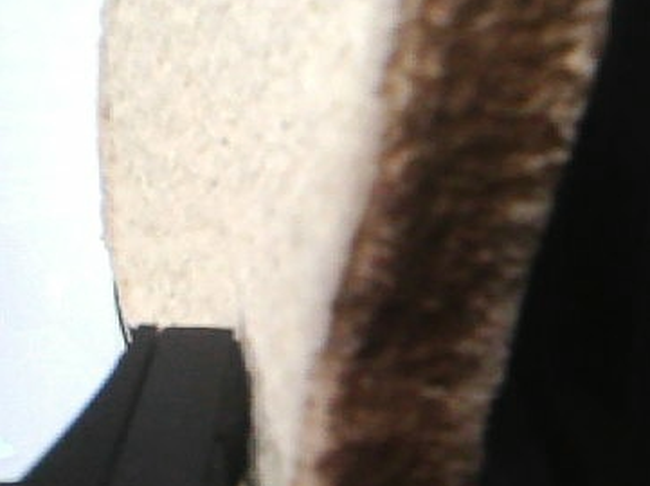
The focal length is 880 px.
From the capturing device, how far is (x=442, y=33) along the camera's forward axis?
0.069 m

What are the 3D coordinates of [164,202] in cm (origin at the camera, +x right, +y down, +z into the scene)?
(-2.7, -0.7, 15.2)

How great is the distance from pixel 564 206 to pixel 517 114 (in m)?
0.041

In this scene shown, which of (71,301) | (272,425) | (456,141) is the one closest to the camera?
(456,141)

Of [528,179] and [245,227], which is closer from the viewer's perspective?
[528,179]

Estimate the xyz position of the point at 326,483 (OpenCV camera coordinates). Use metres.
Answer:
(0.000, 0.022, 0.083)

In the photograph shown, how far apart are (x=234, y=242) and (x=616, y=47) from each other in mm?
54

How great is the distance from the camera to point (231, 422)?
9.5 cm

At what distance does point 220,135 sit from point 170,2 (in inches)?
1.33

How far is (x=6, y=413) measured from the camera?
47.0cm

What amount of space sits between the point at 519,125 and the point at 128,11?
0.113m

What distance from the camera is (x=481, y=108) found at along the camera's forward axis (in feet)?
0.233

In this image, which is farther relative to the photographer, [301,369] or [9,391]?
[9,391]

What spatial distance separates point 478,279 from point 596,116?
0.038 metres

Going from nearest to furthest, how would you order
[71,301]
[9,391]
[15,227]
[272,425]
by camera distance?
1. [272,425]
2. [71,301]
3. [15,227]
4. [9,391]

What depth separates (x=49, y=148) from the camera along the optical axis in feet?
1.263

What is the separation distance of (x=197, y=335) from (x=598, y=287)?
0.050 meters

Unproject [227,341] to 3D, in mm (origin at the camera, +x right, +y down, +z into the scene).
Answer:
(-12, 12, 109)

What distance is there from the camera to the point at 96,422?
9.4cm

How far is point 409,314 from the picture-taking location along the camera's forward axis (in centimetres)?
7.7

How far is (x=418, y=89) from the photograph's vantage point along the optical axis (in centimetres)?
7.0

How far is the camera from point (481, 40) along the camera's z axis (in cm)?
6.9

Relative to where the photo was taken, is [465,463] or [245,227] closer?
[465,463]
